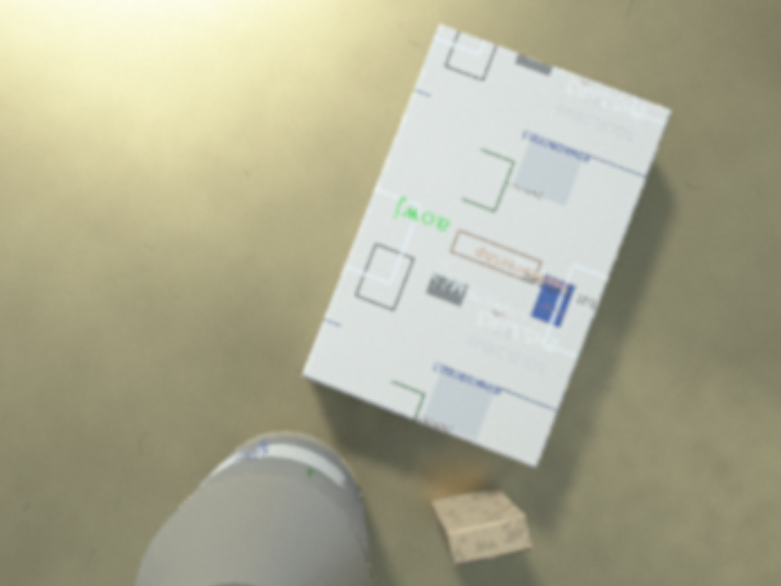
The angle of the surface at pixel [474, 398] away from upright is 90°.
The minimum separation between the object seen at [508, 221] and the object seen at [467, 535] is 1.3 centimeters.
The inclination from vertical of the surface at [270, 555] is 24°.
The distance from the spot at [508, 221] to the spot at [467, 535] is 9.9 centimeters.
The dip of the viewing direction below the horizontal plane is 86°.
